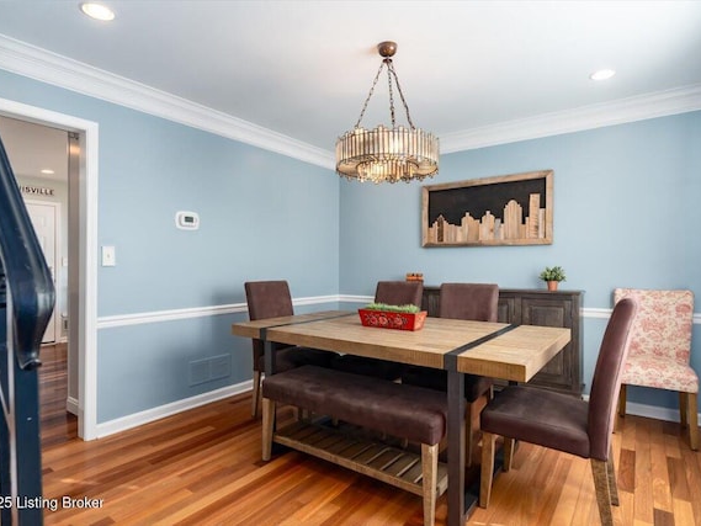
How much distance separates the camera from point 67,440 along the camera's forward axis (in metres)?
2.72

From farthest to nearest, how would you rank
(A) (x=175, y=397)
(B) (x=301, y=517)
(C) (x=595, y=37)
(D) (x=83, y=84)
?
(A) (x=175, y=397) → (D) (x=83, y=84) → (C) (x=595, y=37) → (B) (x=301, y=517)

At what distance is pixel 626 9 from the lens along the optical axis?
2035 mm

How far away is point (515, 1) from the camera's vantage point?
1990mm

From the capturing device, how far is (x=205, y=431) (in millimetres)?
2864

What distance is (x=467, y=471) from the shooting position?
228cm

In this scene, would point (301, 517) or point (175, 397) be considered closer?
point (301, 517)

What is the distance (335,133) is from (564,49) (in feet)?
6.94

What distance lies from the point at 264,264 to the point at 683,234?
3.44 meters

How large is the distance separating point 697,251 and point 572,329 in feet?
3.36

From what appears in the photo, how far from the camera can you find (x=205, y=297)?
136 inches

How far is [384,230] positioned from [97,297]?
277 centimetres

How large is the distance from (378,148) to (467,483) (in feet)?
5.99

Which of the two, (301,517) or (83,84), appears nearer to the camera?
(301,517)

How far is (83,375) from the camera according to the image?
2.76 meters

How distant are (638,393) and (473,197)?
2099 mm

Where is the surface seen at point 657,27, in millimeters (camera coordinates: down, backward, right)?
(-1276, -2191, 1664)

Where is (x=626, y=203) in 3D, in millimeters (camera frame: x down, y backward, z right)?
(-468, -3204, 2186)

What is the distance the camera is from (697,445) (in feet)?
8.29

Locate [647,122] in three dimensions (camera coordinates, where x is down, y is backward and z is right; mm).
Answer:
(-1086, -3125, 2297)

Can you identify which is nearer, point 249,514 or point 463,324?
point 249,514

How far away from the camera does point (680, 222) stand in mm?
2989

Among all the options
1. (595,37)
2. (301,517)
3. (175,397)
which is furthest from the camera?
(175,397)
